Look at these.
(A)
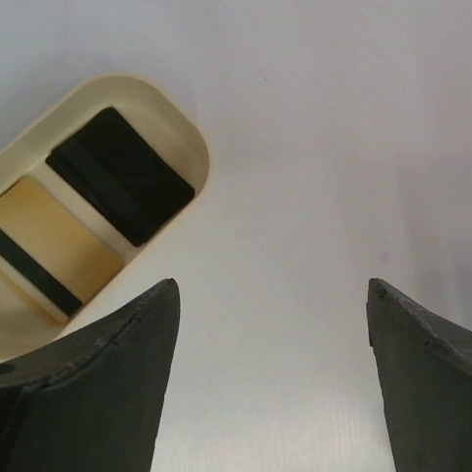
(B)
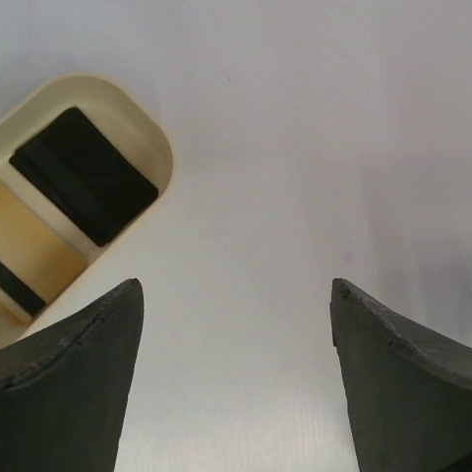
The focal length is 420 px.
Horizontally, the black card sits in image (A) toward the left.
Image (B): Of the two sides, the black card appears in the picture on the left.
